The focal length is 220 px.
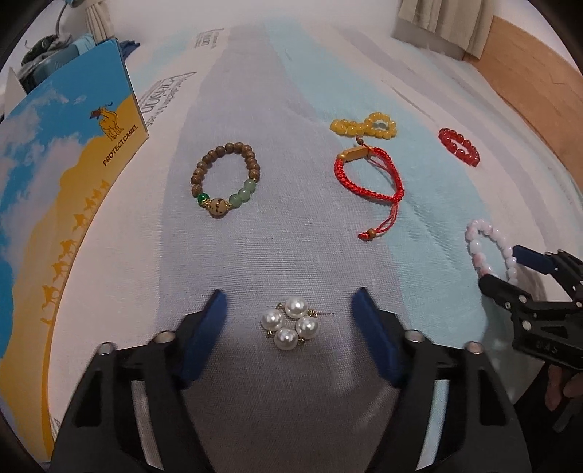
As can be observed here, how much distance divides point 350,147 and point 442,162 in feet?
0.370

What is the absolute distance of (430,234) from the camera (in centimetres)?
14.4

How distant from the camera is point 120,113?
0.423ft

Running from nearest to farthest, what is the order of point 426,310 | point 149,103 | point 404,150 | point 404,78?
point 426,310 < point 404,150 < point 149,103 < point 404,78

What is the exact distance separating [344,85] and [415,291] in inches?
12.90

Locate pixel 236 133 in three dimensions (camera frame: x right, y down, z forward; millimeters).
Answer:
(-49, -97, 186)

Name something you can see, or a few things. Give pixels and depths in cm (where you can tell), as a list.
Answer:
- yellow bead strand (364, 126)
- wooden bead bracelet (226, 178)
- bed (292, 153): 17.3 cm
- blue-and-yellow box (55, 189)
- red cord bracelet (370, 182)

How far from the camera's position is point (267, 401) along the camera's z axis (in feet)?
0.281

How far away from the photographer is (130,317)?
9.7 centimetres

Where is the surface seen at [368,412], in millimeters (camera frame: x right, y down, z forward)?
(41, 89, 84)

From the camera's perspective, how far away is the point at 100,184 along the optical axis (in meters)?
0.130

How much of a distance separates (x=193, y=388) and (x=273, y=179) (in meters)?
0.140

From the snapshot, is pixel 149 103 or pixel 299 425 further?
pixel 149 103

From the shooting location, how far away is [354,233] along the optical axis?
13.8 cm

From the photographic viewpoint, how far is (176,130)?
18.9 centimetres

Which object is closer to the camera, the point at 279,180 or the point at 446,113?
the point at 279,180

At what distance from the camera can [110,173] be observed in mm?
140

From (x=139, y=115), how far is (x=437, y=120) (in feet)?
1.295
